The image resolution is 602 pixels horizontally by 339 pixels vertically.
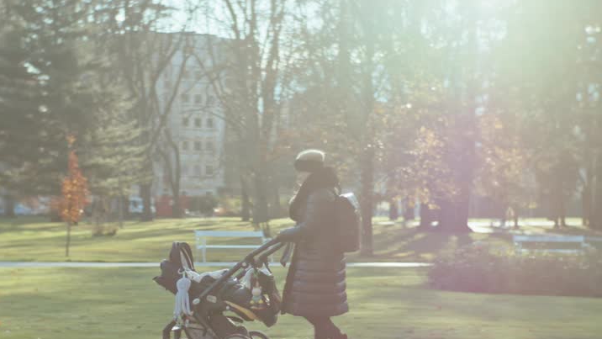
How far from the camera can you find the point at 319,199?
27.2 feet

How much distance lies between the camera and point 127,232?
150ft

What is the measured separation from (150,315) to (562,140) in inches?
1323

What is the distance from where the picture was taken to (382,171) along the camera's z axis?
110 feet

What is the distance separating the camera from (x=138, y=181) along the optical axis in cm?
5171

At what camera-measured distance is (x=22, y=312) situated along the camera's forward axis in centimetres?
1347

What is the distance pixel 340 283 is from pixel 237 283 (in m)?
0.96

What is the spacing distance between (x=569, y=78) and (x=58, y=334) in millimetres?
26690

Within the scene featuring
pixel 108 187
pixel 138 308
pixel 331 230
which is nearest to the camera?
pixel 331 230

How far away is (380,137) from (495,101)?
2081 centimetres

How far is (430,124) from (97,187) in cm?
1943

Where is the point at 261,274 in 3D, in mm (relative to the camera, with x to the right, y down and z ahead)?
(-371, 978, 8311)

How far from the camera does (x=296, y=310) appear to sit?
831cm

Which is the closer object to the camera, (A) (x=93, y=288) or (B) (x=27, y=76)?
(A) (x=93, y=288)

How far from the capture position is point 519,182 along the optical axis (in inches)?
2386

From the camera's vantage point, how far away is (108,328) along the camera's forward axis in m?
11.8

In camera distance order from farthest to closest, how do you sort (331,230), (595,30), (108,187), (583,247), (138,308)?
1. (108,187)
2. (595,30)
3. (583,247)
4. (138,308)
5. (331,230)

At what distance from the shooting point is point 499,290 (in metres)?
18.1

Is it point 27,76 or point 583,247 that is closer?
point 583,247

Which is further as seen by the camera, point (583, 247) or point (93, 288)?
point (583, 247)

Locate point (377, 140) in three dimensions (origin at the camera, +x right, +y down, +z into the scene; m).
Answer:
(2.49, -0.92, 29.66)

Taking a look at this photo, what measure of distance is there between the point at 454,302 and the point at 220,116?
2581cm

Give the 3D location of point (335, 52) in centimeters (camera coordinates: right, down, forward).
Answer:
(122, -424, 3310)
